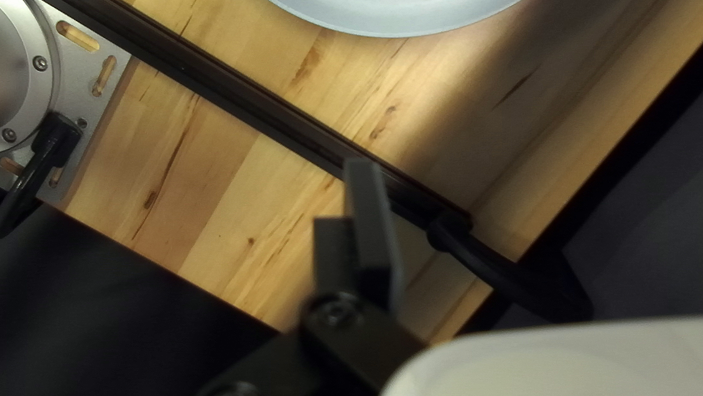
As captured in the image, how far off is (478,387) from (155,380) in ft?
1.354

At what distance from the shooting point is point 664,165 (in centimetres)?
41.5

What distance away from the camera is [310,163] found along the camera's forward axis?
16.80 inches

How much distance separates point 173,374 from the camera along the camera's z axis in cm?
45.0

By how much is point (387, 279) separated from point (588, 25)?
0.330 metres

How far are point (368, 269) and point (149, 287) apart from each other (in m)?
0.401

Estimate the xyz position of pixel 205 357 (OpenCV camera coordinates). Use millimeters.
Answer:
(-104, 113, 462)

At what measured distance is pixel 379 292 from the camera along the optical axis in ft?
0.358

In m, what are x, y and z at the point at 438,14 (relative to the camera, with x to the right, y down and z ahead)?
(0.049, -0.104, 0.379)

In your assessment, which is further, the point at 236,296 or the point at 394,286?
the point at 236,296

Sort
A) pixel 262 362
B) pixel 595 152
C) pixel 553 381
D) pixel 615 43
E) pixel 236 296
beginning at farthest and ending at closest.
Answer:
1. pixel 236 296
2. pixel 595 152
3. pixel 615 43
4. pixel 262 362
5. pixel 553 381

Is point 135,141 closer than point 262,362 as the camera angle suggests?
No

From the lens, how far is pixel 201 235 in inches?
17.73

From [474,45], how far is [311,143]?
0.369ft

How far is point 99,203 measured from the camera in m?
0.444

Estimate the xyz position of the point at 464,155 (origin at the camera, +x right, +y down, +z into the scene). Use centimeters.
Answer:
(7.0, -2.7, 42.3)

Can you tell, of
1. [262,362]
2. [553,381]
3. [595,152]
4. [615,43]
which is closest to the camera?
[553,381]

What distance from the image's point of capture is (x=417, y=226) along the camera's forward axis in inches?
16.70

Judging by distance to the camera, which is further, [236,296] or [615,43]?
[236,296]

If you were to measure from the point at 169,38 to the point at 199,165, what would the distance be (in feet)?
0.281

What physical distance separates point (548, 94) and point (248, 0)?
0.188 metres

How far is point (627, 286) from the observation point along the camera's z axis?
0.417 metres

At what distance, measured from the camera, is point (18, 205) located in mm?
420
